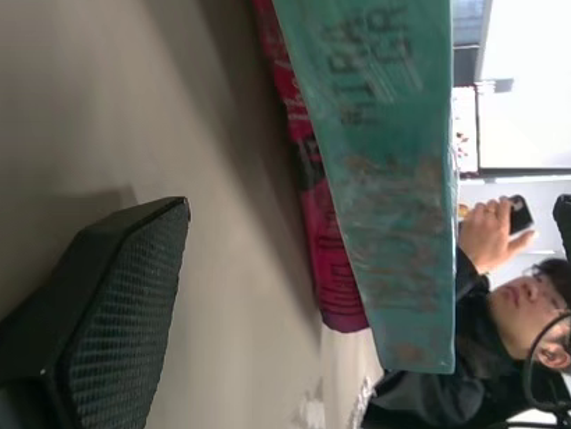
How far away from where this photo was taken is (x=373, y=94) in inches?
4.58

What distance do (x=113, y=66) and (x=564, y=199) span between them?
82mm

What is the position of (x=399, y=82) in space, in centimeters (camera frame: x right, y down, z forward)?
(2.4, -2.8, 11.2)

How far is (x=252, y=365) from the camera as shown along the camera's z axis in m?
0.161

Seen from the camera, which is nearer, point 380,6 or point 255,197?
point 380,6

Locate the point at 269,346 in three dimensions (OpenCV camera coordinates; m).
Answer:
(-0.005, 0.041, 0.177)

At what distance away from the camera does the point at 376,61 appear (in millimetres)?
109

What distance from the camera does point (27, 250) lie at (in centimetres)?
7.4

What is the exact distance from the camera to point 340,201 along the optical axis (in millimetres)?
153

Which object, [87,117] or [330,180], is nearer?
[87,117]

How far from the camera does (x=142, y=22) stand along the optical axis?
0.100 metres

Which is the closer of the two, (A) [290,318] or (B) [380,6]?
(B) [380,6]

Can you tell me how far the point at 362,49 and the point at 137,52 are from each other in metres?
0.043

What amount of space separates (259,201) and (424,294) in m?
0.071

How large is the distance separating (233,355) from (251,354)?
0.053ft

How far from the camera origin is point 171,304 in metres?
0.095

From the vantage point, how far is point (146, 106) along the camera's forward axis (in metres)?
0.102

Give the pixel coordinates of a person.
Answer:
(500,315)
